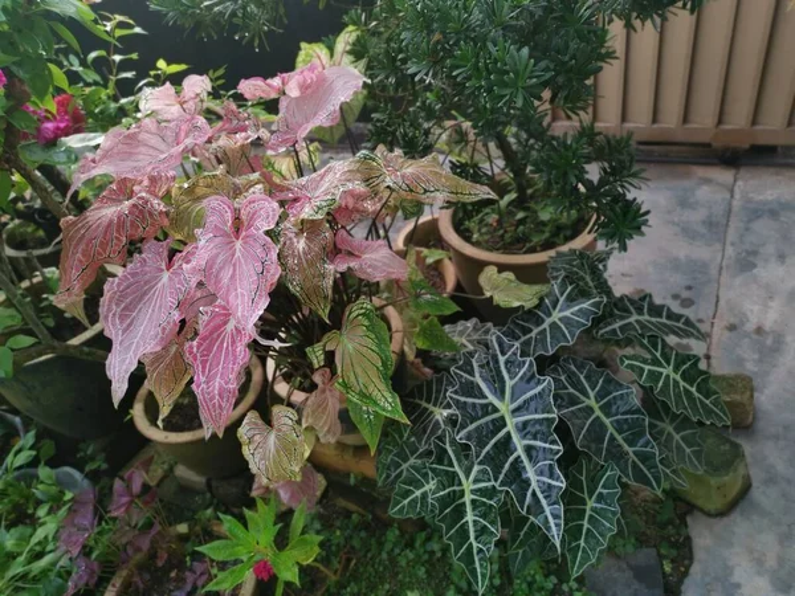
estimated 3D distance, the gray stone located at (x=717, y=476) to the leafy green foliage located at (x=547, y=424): 0.4 meters
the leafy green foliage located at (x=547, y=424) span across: 0.5 meters
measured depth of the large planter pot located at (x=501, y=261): 1.8 meters
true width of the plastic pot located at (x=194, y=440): 0.2 meters
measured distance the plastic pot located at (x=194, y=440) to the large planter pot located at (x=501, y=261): 0.7 meters
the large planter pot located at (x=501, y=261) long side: 0.3 meters
